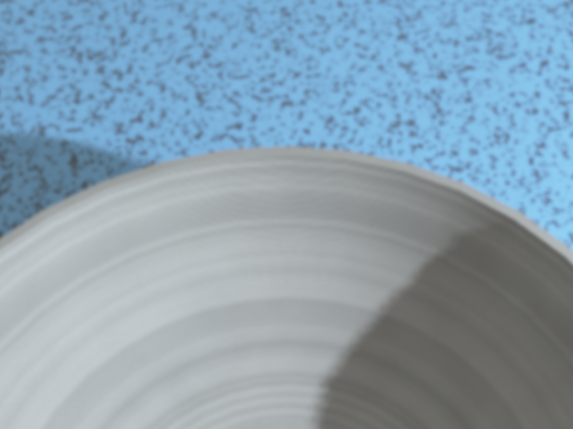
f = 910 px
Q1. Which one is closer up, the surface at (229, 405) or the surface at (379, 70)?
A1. the surface at (229, 405)

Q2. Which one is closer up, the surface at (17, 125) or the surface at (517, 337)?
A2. the surface at (517, 337)

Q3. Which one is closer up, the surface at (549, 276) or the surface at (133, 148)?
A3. the surface at (549, 276)

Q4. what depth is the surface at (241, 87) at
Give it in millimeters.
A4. 355 mm

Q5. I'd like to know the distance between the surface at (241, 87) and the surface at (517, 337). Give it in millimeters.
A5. 160 mm

